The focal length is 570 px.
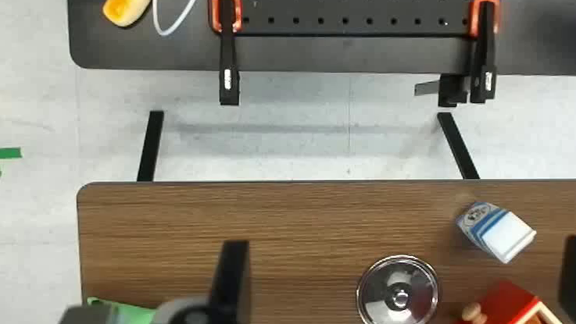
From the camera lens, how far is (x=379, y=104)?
1318 millimetres

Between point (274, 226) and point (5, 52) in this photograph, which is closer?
point (274, 226)

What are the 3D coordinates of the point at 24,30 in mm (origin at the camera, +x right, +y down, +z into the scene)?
(-555, -275, 1255)

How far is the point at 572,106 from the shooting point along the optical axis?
1.33m

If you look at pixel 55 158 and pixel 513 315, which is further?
pixel 55 158

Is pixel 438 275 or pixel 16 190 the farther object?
pixel 16 190

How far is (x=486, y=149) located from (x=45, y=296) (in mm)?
1074

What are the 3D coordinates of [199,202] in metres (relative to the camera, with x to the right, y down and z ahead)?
(-0.096, 0.045, 0.629)

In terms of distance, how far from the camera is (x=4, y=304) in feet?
4.31

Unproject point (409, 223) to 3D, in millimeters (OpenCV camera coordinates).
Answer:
(139, 70, 643)

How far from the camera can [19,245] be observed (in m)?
1.31

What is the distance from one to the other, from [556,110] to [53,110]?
3.744 feet

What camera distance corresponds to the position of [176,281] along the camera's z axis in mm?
637

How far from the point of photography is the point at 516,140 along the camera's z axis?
1.34 m

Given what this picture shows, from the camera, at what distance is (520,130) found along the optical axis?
1.33m

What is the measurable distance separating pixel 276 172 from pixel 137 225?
2.325ft

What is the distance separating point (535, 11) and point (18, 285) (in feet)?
3.95

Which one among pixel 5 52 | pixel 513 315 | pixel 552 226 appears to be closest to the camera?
pixel 513 315

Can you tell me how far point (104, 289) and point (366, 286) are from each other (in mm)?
292

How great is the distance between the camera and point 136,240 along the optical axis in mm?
630

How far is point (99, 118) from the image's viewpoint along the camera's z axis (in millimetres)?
1289

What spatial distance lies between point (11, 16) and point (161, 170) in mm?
442

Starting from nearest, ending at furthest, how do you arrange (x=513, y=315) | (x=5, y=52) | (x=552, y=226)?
(x=513, y=315)
(x=552, y=226)
(x=5, y=52)
